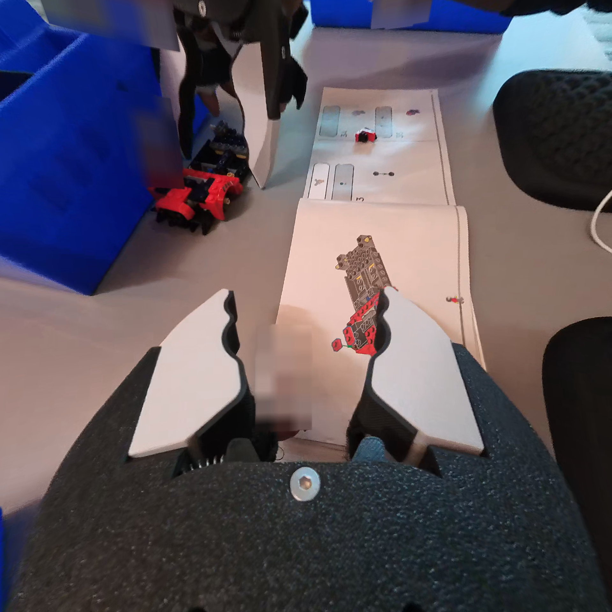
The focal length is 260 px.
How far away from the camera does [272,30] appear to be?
15.8 cm

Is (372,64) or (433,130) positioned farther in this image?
(372,64)

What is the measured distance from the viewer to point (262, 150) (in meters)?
0.204

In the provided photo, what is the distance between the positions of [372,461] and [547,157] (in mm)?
278

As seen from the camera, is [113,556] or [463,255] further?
[463,255]

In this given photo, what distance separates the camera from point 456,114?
0.266 meters

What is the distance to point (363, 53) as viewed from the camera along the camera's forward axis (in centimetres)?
33.7

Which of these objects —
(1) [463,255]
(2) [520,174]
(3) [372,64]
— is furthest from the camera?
(3) [372,64]

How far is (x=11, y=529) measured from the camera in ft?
0.436

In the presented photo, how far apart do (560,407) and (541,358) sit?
29 millimetres

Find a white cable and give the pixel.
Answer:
(593, 224)

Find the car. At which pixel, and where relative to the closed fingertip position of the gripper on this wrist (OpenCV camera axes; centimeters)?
(202, 188), offset (-8.4, -8.6, 6.3)

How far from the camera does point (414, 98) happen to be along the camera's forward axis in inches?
11.11

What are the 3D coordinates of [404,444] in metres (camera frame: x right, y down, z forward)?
(0.025, 0.035, 0.066)

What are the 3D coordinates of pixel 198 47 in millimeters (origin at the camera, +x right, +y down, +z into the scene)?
(-81, -194, 193)

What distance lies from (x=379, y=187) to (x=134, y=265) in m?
0.215

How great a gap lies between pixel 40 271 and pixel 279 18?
211 mm

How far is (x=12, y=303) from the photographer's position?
0.196m

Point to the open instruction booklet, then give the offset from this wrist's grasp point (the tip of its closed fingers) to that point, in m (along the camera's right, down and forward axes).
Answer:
(381, 231), offset (0.059, -0.049, 0.056)

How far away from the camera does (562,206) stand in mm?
203
